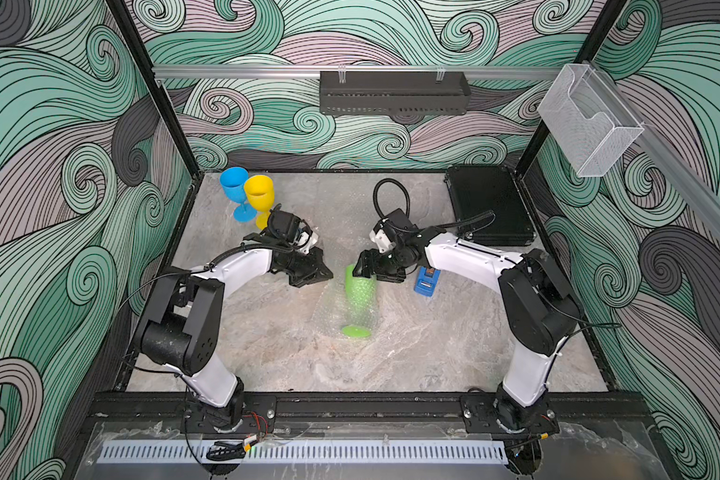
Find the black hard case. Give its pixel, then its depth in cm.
(490, 210), 63.2 cm
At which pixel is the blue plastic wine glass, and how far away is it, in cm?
(232, 178), 99.2 cm
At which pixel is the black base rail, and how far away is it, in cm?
(370, 406), 76.4 cm
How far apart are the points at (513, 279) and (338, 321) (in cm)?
51.3
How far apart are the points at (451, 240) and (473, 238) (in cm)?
39.3
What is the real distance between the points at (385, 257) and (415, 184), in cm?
46.2
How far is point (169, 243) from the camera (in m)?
1.100
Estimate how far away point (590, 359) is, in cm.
82.8
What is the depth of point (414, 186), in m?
1.199
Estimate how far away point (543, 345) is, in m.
0.483
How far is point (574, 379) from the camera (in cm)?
79.9
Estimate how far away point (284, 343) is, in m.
0.853
